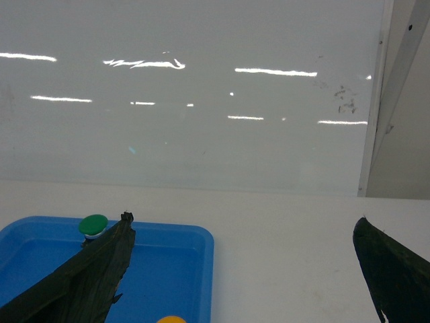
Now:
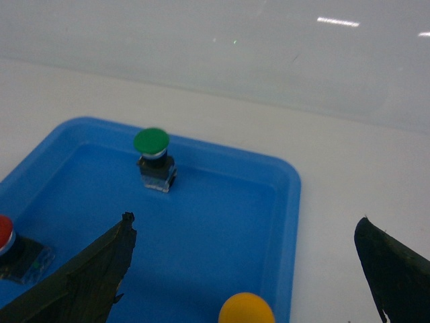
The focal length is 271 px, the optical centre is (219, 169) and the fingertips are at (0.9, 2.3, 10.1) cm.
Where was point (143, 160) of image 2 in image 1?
[86, 242]
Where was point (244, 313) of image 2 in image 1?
out of view
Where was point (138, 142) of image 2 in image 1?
[82, 226]
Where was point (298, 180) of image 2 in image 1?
[212, 240]
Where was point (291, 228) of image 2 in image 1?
[207, 274]
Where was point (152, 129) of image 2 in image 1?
[93, 215]
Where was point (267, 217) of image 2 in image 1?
[192, 273]
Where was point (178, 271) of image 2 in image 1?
out of view
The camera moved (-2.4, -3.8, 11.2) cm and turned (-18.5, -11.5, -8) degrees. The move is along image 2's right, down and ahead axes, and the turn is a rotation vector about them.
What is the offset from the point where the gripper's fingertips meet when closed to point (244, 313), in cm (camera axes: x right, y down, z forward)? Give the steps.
In image 1: out of view, so can't triangulate
Depth by eye ≈ 18.0 cm
Right of the camera = (x - centre x) · depth / focal length = (244 - 219) · 18.0 / 271 = 1.7 cm
Down from the camera = (y - centre y) · depth / focal length = (313 - 169) · 18.0 / 271 = 9.6 cm
Offset = (right, down, depth) - fingertips = (1.7, 9.6, 18.0) - (0.9, 2.3, 10.1) = (0.8, 7.3, 7.9) cm
Between the fingers? no
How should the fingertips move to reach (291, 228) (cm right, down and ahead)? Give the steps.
In image 1: (207, 274)
Lens distortion: small
Corrected for the turn = (207, 274) rotated by (18.5, 11.5, 8) degrees = (253, 183)
Shift in y = 183 - 228 = -45 px
Pixels from centre = 183 - 169 = 14 px
Depth = (focal length · move down - pixels from centre · move ahead) / shift = (271 · (-3.8) - 14 · 11.2) / (-45) = (-1029.8 - 156.8) / (-45) = -1186.6 / (-45) = 26.4 cm
Right of the camera = (x - centre x) · depth / focal length = (291 - 219) · 26.4 / 271 = 7.0 cm
Down from the camera = (y - centre y) · depth / focal length = (228 - 169) · 26.4 / 271 = 5.7 cm
Offset = (right, down, depth) - fingertips = (7.0, 5.7, 26.4) - (0.9, 2.3, 10.1) = (6.1, 3.4, 16.3) cm
Between the fingers? no
